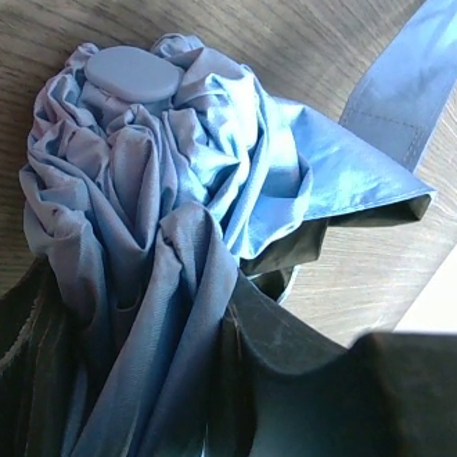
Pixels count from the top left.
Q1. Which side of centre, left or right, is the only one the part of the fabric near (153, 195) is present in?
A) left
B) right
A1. A

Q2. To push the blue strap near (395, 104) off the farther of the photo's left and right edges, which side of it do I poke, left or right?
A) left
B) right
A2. B

